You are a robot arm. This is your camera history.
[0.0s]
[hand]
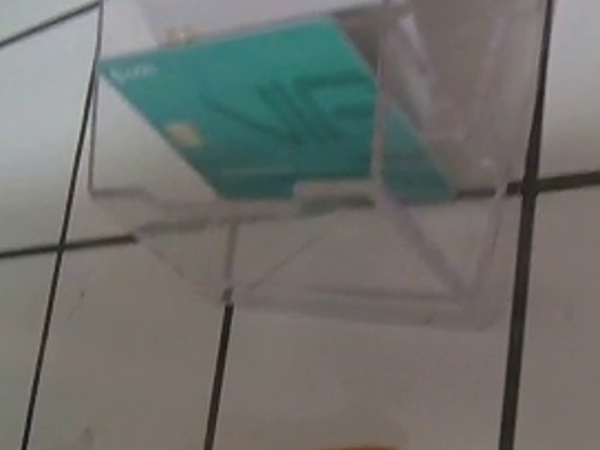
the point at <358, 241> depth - 23 cm.
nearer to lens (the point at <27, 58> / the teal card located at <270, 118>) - The teal card located at <270, 118>.
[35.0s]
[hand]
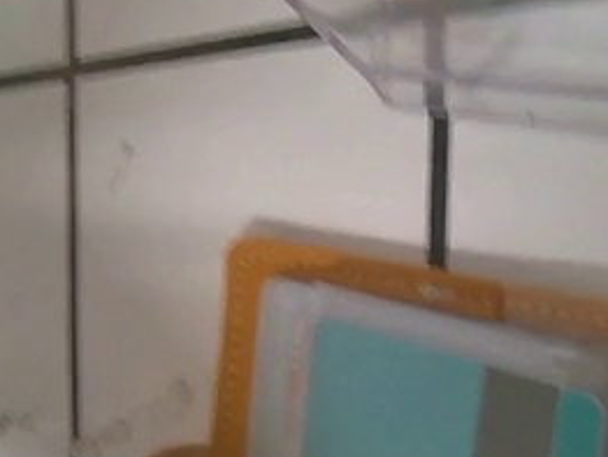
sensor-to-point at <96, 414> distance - 21 cm.
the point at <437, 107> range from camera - 14 cm.
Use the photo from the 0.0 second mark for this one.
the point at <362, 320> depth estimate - 22 cm.
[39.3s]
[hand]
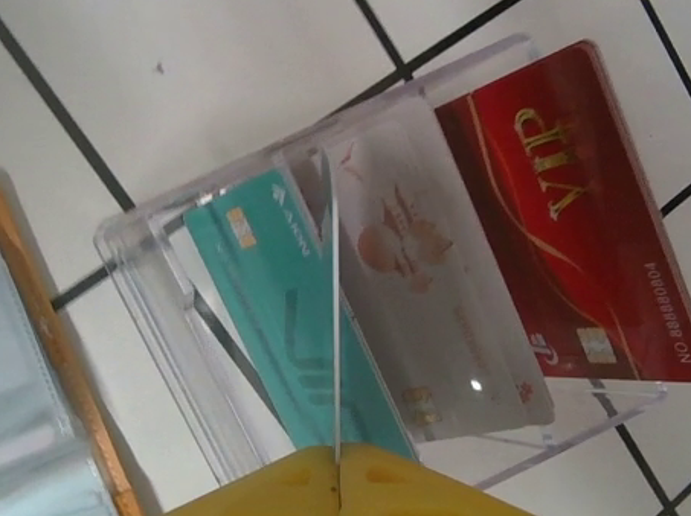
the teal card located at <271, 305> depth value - 15 cm.
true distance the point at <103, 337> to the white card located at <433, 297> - 10 cm.
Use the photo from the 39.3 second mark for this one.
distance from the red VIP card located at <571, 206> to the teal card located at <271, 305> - 8 cm.
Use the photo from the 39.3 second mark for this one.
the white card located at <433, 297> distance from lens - 15 cm.
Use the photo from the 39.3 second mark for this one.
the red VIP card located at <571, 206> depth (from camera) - 15 cm.
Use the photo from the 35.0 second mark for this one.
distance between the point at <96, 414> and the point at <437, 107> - 11 cm.
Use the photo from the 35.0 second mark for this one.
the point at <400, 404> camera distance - 14 cm.
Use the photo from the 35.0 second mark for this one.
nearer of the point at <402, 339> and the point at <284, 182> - The point at <402, 339>.
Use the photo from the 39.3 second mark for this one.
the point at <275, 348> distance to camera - 16 cm.
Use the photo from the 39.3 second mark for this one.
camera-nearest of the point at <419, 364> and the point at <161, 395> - The point at <419, 364>.
